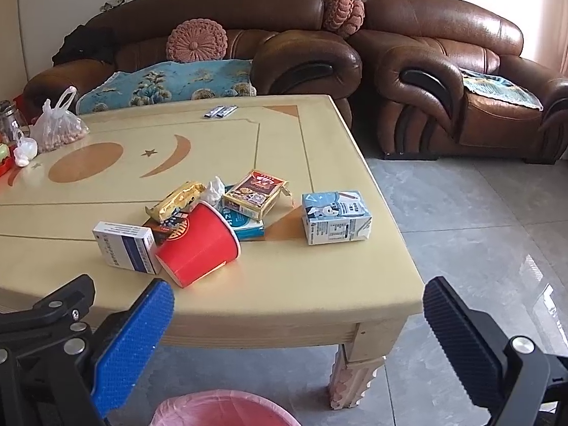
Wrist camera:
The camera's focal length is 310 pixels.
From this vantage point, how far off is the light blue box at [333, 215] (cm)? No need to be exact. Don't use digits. thirty-nine centimetres
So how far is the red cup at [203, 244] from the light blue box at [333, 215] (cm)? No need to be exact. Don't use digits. sixteen centimetres
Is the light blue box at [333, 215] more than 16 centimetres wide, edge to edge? no
